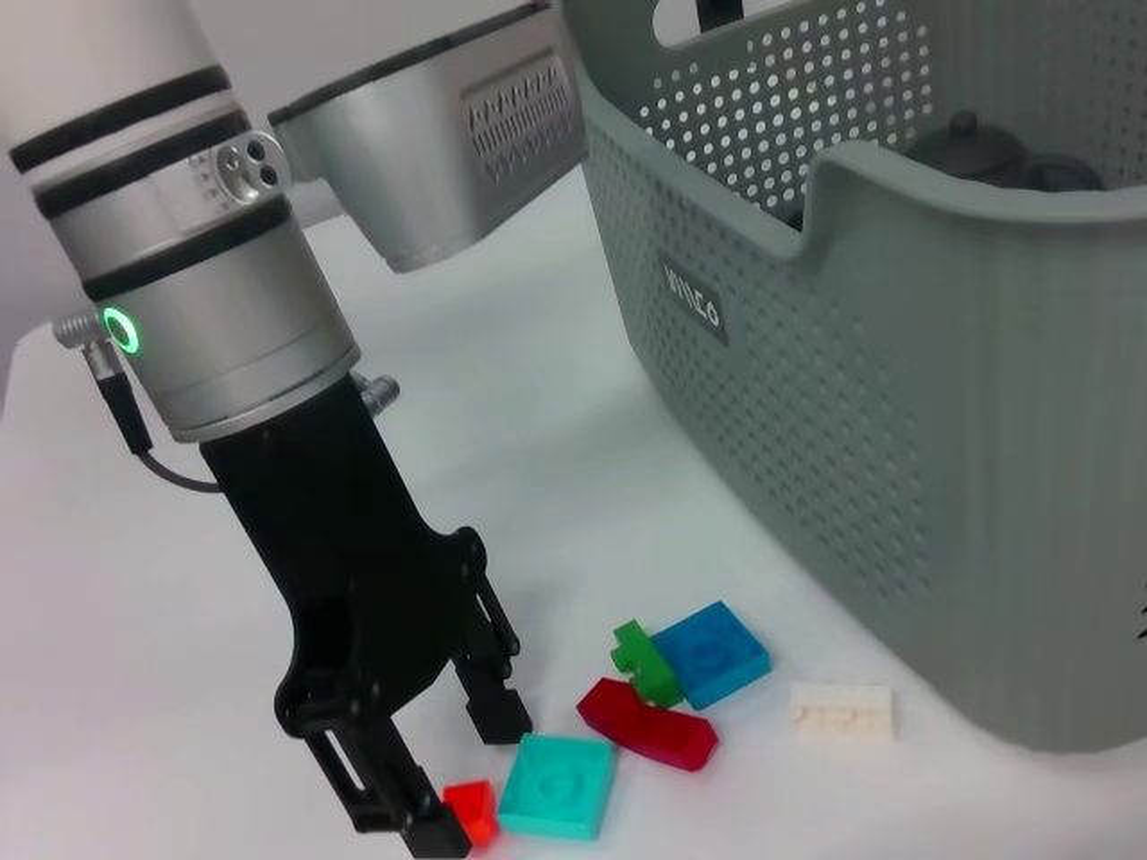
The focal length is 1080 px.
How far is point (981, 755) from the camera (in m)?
0.335
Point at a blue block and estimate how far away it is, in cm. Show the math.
Position in the image: (714, 654)
Edges: (693, 617), (734, 690)
Size in the image = sqrt((734 - 693)^2 + (690 - 617)^2) = 84 px
Real size: about 3.0 cm
Depth = focal length * real size / size in the image = 1080 * 3.0 / 84 = 38.6 cm
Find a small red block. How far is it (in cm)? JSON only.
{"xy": [472, 801], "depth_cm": 35.0}
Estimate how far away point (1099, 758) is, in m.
0.325
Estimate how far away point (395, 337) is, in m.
0.627
